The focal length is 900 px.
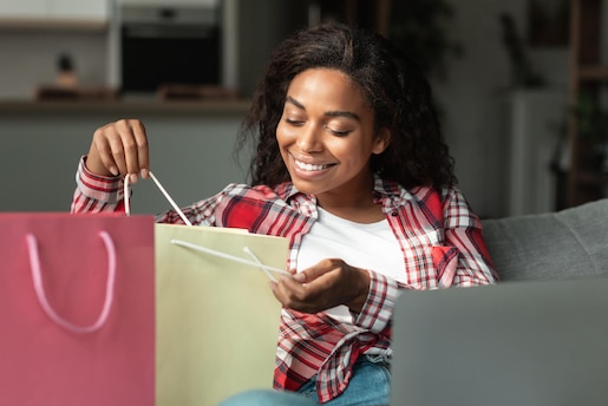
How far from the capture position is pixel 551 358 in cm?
101

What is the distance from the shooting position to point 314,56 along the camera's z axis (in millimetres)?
1473

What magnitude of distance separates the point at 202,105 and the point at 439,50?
3691 millimetres

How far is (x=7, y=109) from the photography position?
3465mm

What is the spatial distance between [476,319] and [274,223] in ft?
1.99

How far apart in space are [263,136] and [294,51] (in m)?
0.20

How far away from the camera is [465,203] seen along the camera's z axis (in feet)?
5.24

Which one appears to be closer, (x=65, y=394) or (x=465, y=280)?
(x=65, y=394)

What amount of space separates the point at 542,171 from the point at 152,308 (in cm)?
631

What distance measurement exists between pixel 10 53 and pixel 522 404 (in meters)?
5.73

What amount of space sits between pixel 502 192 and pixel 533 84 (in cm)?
93

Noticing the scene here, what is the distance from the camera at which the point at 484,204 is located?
25.0ft

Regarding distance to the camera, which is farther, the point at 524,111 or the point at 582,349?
the point at 524,111

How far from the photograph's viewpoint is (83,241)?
0.93 m

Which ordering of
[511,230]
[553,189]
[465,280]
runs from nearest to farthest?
[465,280]
[511,230]
[553,189]

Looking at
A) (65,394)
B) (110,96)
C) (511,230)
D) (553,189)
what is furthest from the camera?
(553,189)

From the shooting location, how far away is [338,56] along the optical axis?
146 cm

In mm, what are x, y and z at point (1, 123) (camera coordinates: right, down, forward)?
(-1174, -310, 3482)

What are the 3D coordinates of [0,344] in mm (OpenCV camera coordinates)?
(-305, 142, 898)

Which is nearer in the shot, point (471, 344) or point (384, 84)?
point (471, 344)

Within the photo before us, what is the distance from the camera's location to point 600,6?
4.66 m

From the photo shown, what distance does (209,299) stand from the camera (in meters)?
1.10

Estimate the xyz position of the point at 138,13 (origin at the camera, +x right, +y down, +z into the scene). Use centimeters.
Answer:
(-108, -123, 585)
